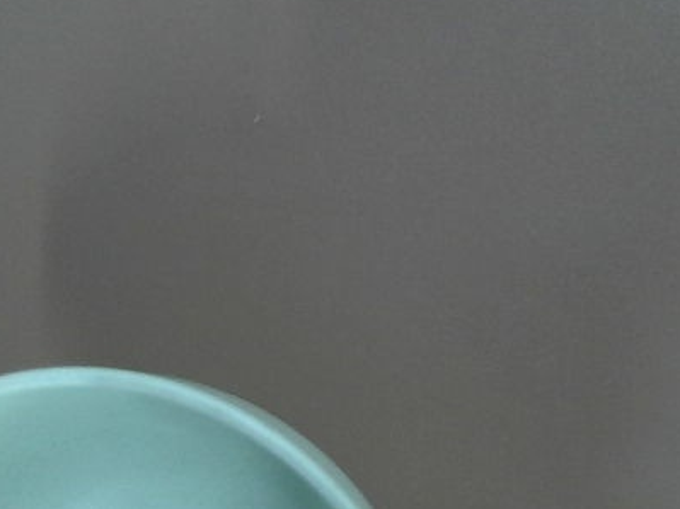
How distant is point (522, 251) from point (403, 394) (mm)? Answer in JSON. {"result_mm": 63}
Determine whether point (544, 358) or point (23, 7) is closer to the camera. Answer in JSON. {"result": "point (544, 358)"}
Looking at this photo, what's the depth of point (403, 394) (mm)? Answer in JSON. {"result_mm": 265}
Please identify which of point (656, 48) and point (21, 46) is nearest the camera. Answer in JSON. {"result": "point (656, 48)"}
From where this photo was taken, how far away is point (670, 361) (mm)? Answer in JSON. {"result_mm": 244}
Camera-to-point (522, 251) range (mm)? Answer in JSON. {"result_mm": 255}
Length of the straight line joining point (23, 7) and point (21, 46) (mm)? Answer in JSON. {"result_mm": 14}
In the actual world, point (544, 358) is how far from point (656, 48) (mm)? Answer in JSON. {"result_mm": 104}
